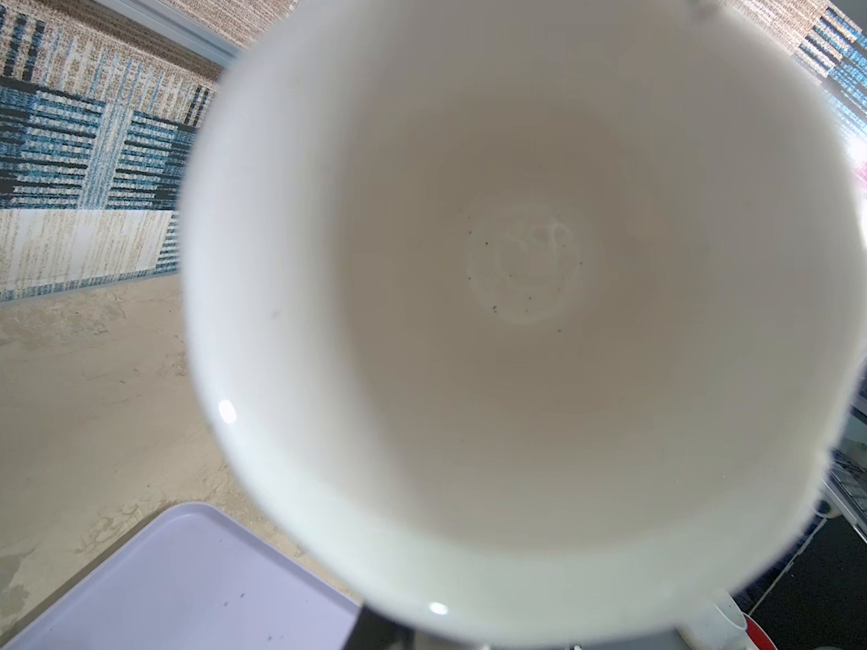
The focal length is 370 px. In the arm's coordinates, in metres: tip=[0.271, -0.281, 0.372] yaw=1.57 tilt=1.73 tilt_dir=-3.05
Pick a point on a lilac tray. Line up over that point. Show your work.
Lilac tray: at (195, 586)
Going straight down, the gripper lands: below the image
Error right in the image ≈ -0.090 m
Error up in the image ≈ 0.191 m
Image right, in the arm's axes = (cos(yaw), sin(yaw)) = (cos(1.57), sin(1.57)) = (0.001, 1.000)
Image up, in the arm's axes = (-sin(yaw), cos(yaw)) = (-1.000, 0.001)
Move = error right · image right + error up · image up = -0.090 · (0.001, 1.000) + 0.191 · (-1.000, 0.001) = (-0.191, -0.090) m
New position = tip + move = (0.271, -0.281) + (-0.191, -0.090) = (0.080, -0.371) m
Distance to move = √((-0.191)² + (-0.090)²) = 0.211 m
Already lined up (within 0.02 m)? 0.211 ≥ 0.02, so no
